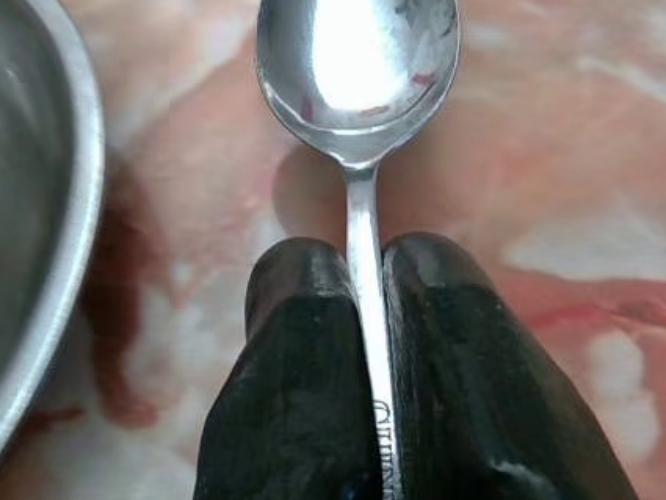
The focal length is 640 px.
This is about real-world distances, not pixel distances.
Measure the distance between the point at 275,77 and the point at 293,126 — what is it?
0.010 metres

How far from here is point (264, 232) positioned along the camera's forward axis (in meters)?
0.121

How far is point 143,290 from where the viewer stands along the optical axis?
4.58 inches

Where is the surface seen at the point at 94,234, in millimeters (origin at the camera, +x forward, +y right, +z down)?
(92, -36, -2)

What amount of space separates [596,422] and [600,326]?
0.056m

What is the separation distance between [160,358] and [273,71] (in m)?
0.057

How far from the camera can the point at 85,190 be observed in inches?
3.66

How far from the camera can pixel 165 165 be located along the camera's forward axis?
5.21 inches

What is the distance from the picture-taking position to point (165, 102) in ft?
0.472

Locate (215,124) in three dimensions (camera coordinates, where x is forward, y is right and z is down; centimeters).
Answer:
(13.9, -2.6, -2.8)

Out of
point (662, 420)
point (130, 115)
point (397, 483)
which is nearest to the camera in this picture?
point (397, 483)

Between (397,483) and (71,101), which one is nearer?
(397,483)

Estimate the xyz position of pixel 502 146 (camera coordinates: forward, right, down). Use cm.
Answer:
(13.6, 3.5, -2.2)

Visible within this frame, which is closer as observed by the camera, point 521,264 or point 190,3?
point 521,264

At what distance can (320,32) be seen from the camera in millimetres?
118

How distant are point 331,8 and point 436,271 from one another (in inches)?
2.53

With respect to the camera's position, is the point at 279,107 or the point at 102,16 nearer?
the point at 279,107

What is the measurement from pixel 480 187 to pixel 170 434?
0.076 meters

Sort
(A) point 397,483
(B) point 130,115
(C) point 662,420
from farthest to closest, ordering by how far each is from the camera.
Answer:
(B) point 130,115, (C) point 662,420, (A) point 397,483

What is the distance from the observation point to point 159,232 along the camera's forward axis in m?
0.123

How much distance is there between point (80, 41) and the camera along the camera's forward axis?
0.384 ft

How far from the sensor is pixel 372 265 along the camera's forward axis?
0.313 feet

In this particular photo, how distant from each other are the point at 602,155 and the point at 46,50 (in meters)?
0.113
